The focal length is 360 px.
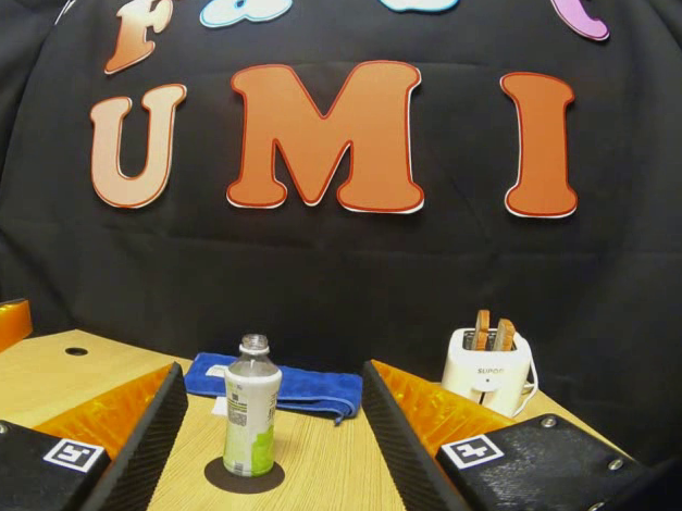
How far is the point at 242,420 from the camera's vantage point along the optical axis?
29.0 cm

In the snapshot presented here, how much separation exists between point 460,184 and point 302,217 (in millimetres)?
265

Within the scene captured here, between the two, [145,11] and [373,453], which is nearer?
[373,453]

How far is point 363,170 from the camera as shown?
53.9cm

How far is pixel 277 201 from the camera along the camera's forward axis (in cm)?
55.8

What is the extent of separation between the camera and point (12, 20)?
45.1 centimetres

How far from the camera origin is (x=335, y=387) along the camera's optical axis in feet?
1.751

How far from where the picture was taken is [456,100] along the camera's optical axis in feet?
1.706

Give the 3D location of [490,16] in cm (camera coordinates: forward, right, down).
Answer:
(50.1, 33.7, -51.2)

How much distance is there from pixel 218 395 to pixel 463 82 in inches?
27.91

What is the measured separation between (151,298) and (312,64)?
23.50 inches

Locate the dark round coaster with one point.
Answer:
(245, 485)

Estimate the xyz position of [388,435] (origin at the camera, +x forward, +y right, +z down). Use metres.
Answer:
(0.108, 0.020, 0.071)

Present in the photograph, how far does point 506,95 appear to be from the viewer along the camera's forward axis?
50.9 cm

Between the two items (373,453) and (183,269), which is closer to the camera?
(373,453)

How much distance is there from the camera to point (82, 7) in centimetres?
61.8

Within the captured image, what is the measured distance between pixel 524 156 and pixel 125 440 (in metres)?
0.625

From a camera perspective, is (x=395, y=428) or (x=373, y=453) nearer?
(x=395, y=428)
